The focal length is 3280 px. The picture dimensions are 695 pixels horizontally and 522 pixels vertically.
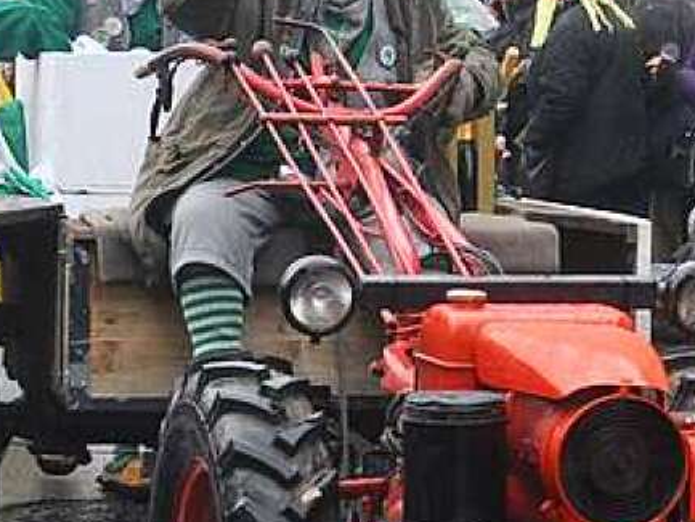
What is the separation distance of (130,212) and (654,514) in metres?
2.99

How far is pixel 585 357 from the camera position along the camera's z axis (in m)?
6.13

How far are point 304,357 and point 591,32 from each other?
19.7 feet

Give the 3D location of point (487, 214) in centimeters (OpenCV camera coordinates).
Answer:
(40, -13, 949)

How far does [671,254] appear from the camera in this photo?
15.3m

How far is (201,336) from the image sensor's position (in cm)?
833

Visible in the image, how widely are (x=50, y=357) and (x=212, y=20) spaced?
1046 millimetres

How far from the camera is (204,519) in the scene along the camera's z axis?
6.87 m

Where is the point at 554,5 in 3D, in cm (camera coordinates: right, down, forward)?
(94, -116, 1512)

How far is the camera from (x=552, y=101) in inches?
563

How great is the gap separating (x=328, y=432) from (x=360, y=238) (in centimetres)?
123

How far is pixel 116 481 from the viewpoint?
36.1 feet

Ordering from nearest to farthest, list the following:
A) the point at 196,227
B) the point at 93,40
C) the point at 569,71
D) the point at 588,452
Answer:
the point at 588,452, the point at 196,227, the point at 93,40, the point at 569,71

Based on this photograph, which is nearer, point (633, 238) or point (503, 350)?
point (503, 350)

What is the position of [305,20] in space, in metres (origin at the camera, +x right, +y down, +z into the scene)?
(-0.11, -0.64, 8.77)

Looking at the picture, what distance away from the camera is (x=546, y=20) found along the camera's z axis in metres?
15.1

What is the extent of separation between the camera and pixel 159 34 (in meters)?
11.0

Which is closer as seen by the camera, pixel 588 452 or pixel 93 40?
pixel 588 452

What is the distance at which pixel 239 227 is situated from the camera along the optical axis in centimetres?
837

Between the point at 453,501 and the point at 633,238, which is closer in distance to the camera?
the point at 453,501

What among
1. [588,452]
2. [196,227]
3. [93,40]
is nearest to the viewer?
[588,452]

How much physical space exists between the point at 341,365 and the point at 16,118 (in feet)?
11.2

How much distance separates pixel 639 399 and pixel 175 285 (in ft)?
8.58
